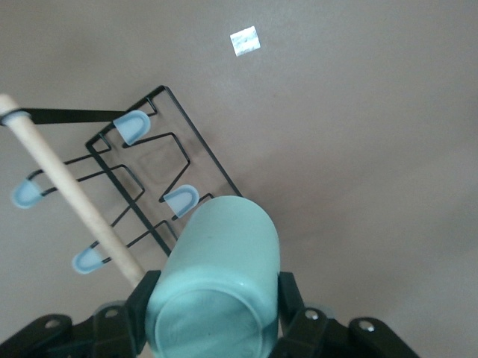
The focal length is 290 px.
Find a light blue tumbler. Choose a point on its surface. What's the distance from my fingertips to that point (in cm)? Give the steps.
Where the fingertips would meet: pixel (221, 285), depth ≈ 16.4 cm
Light blue tumbler: pixel (213, 303), depth ≈ 11.6 cm
Ahead = object depth - fingertip depth = 11.6 - 16.4 = -4.8 cm
Right of the fingertips ≈ 0.0 cm
Down from the fingertips ≈ -1.0 cm
Total distance = √(ahead² + right² + down²) = √((-4.8)² + 0.0² + (-1.0)²) = 4.9 cm
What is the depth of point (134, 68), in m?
0.350
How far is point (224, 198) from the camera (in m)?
0.199
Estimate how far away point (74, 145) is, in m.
0.378
